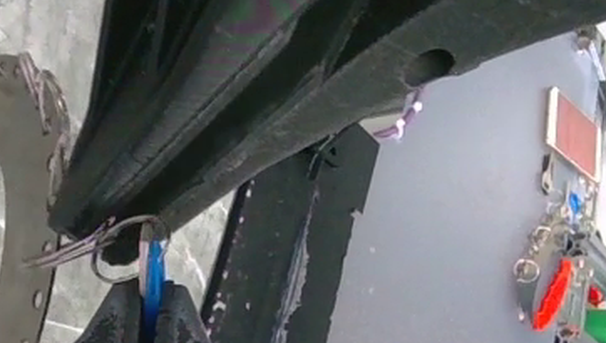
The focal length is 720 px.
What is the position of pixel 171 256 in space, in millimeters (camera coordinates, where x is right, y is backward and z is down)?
(-84, -450, 54)

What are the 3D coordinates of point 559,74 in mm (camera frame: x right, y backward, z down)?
(302, -933, -115)

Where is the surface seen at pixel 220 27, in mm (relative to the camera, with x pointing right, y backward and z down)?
(-15, -129, -25)

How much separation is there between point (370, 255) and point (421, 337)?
0.335 feet

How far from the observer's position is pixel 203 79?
0.438 feet

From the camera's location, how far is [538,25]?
5.25 inches

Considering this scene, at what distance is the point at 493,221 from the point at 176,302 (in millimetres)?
681

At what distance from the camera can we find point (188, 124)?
13.9 centimetres

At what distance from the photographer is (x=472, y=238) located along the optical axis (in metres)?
0.738

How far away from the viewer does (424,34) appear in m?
0.134

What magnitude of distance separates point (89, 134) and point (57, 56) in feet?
0.898

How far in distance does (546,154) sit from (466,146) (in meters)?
0.183

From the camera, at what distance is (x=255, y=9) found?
0.127 meters

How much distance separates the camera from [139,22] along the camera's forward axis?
6.36 inches

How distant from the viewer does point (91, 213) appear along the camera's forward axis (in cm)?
14.4

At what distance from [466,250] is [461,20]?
61.5 centimetres

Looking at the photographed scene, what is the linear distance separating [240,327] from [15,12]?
249 millimetres

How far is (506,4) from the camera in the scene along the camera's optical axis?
0.129 m
